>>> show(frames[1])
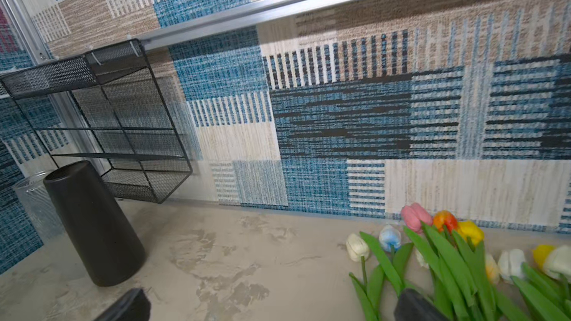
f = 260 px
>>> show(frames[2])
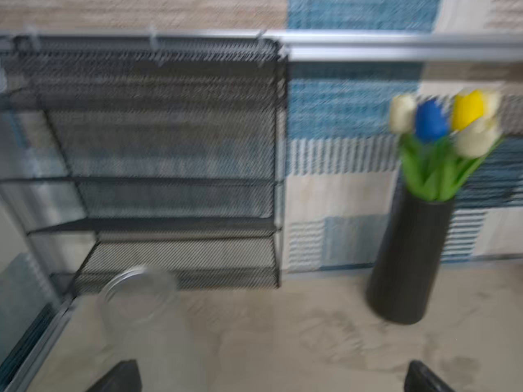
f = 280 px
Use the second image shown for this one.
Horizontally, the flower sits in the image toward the right.
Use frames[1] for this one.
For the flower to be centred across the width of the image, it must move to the left.
